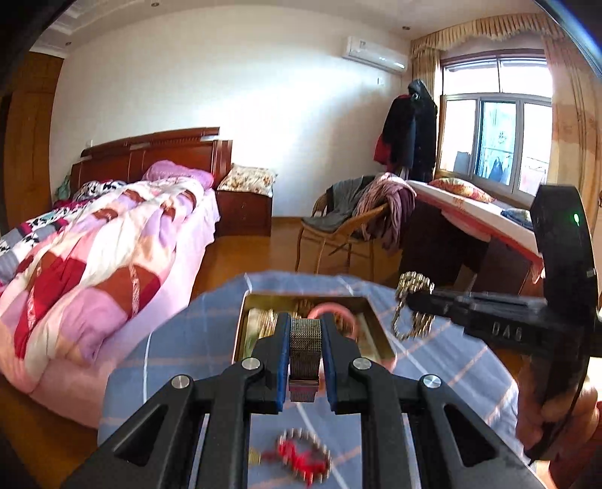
> Range to the spot at pixel (388, 75)? (in m)
Close to 2.08 m.
> Compute the depth difference, the spot at pixel (463, 164) minus the spot at pixel (210, 301). (in m)
Around 1.80 m, I think.
> The spot at pixel (477, 258) vs the spot at pixel (343, 100): is the first one nearer the camera? (yes/no)
Yes.
> Give me the depth of the spot at pixel (277, 147). (in m)
Roughly 2.28 m from the viewpoint.
> How far away does the spot at pixel (370, 93) sit from the point where this was shot? (in m)
2.17 m or so.
> I'd like to know the distance between the spot at pixel (210, 301) and the spot at pixel (370, 93). (in m)
Approximately 2.91 m.
